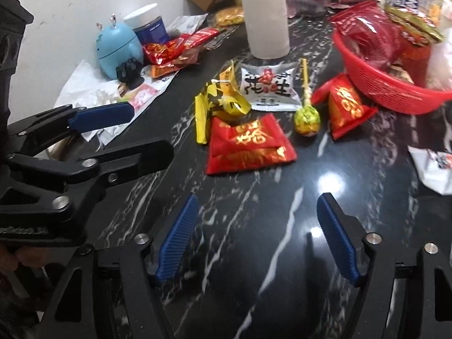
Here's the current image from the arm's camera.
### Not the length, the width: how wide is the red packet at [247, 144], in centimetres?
4.1 centimetres

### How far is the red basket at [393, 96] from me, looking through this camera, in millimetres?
Estimated at 176 millimetres.

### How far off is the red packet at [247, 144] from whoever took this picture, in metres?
Depth: 0.177 metres.

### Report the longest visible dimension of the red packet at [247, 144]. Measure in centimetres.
I'd put the red packet at [247, 144] at 7.1 centimetres.

